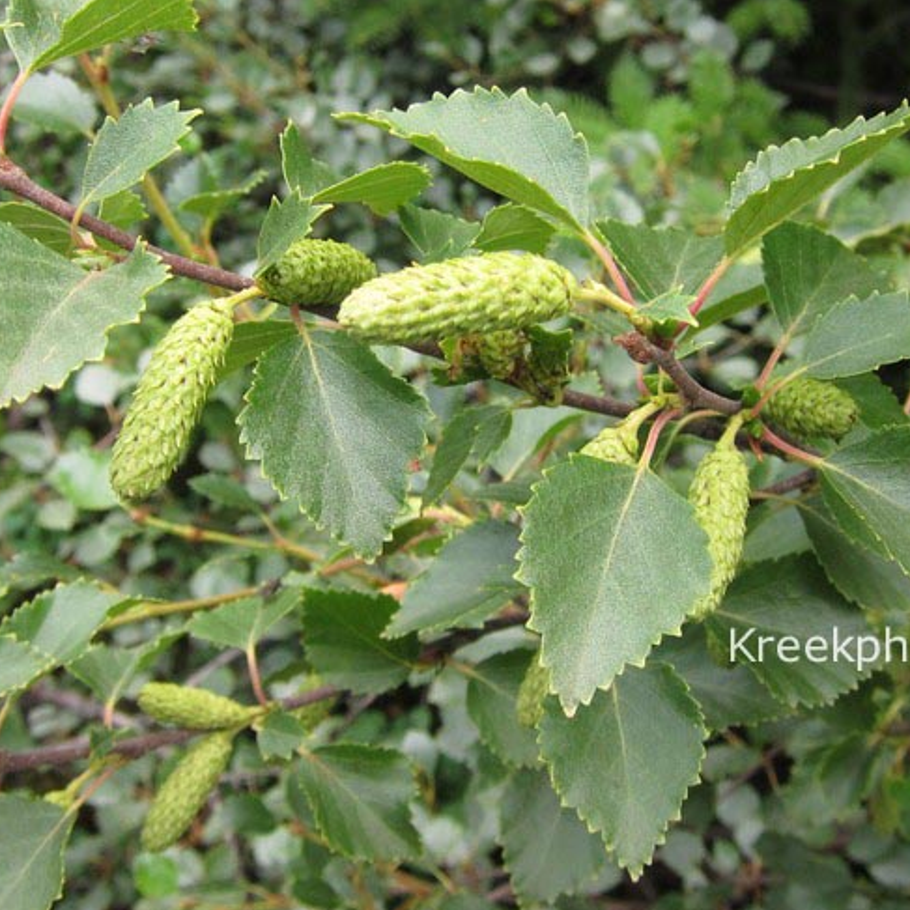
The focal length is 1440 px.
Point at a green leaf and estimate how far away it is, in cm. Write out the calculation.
Position in the image: (499, 146)
Opposite edges: (335, 114), (587, 182)
Size in pixels = sqrt((587 - 335)^2 + (182 - 114)^2) = 261 px
Actual size: about 3.0 cm
Distance = focal length * actual size / size in pixels = 1440 * 3.0 / 261 = 16.6 cm
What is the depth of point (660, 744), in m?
0.170
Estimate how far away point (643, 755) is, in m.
0.169
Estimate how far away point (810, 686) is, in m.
0.190
